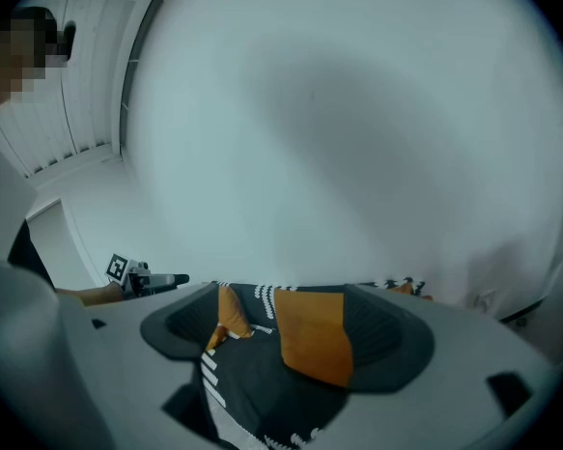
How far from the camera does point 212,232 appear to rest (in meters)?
0.80

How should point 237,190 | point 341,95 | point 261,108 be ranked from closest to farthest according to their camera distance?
point 341,95, point 261,108, point 237,190

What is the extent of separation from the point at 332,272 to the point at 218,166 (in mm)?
630

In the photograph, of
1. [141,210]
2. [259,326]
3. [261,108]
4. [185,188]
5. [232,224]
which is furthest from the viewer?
[141,210]

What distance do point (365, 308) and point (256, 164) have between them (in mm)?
494

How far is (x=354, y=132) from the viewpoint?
29.2 centimetres

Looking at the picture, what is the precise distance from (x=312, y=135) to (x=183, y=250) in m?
1.43

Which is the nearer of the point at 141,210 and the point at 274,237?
the point at 274,237

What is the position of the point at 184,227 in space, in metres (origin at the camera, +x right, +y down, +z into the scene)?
(-0.737, 0.026, 0.991)

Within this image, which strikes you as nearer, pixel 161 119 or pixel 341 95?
pixel 341 95

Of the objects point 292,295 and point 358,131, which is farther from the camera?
point 292,295

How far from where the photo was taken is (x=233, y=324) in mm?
838

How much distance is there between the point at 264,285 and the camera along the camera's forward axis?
807 millimetres

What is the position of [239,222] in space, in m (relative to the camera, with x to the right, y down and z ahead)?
(-0.189, -0.010, 0.649)

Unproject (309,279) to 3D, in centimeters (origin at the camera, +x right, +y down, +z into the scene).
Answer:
(12.1, 23.7, 61.1)

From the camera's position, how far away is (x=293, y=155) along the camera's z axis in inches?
15.55

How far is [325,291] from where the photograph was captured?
0.56m

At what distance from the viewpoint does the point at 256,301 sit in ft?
2.71

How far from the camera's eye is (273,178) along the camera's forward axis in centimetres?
46.3

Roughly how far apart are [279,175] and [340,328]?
0.52 meters

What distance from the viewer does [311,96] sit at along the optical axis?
28.8 cm

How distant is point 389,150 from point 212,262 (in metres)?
1.13

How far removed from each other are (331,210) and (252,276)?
24.14 inches
